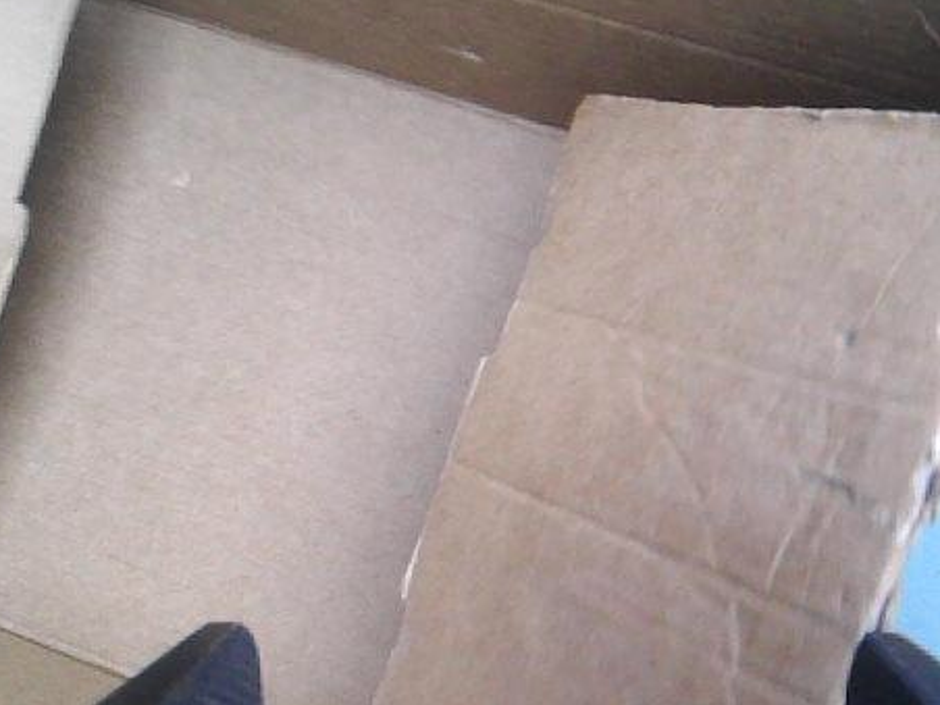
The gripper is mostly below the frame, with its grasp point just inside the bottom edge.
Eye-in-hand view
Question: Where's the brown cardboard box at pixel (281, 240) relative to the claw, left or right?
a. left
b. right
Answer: a

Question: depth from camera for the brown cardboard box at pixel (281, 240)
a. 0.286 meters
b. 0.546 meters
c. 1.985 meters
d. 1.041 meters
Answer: a

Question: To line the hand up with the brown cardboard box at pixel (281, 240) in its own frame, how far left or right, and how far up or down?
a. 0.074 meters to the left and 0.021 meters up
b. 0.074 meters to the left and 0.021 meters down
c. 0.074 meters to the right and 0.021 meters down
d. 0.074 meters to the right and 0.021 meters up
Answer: a

